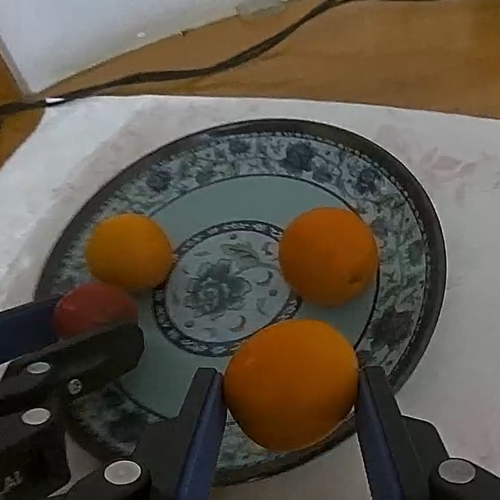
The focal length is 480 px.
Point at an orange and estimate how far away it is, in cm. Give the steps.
Location: (293, 383)
Edge pixels: (239, 426), (347, 341)
Size in pixels = √((347 - 239)² + (426 - 341)²) = 137 px
True size ≈ 3.3 cm
Depth = focal length · true size / size in pixels = 480 · 3.3 / 137 = 11.6 cm
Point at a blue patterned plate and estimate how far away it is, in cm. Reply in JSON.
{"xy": [402, 201], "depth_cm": 19.5}
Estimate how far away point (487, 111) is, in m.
0.25
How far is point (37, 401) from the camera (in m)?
0.11
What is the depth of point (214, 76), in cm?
32.9
